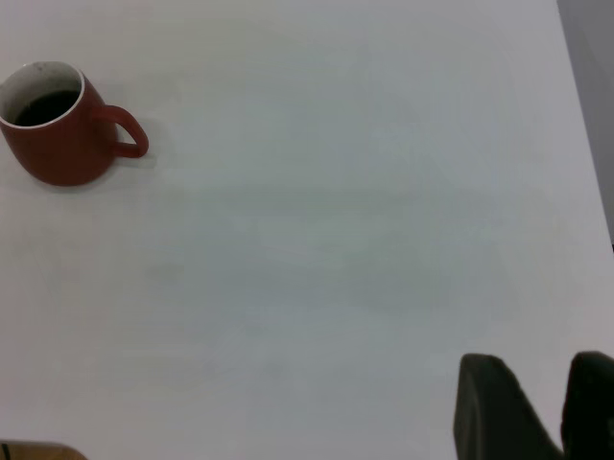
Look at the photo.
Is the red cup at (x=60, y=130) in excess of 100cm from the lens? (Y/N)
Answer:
N.
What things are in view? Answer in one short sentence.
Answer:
A red mug with dark contents, a pale tabletop, black gripper fingers and part of a brown object at the bottom left edge are in view.
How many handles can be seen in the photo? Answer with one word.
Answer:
One
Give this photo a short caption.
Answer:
Red mug on a pale table
